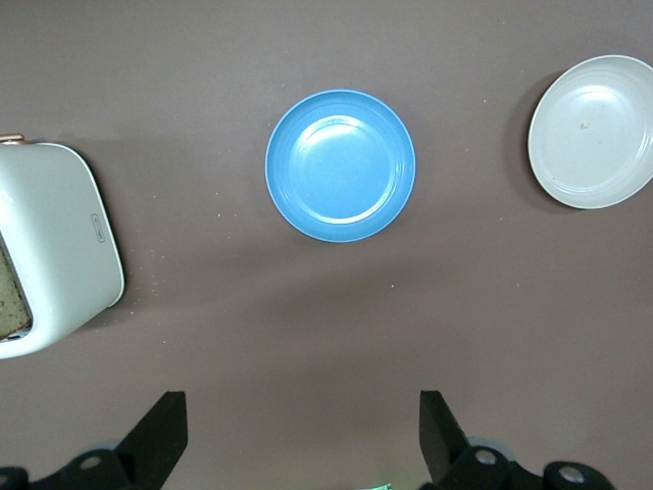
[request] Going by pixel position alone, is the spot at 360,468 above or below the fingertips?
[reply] In the 2D image, the spot at 360,468 is below the fingertips.
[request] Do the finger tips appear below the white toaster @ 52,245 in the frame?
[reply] Yes.
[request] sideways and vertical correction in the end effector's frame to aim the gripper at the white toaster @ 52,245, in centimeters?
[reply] You'd move 28.8 centimeters left and 4.3 centimeters up.
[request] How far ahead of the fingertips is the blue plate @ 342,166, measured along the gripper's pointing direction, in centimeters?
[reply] The blue plate @ 342,166 is 38.6 centimeters ahead.
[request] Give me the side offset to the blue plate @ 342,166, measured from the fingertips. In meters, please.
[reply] Around 0.027 meters right.
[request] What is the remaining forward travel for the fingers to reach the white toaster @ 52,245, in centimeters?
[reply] Something like 26.1 centimeters.
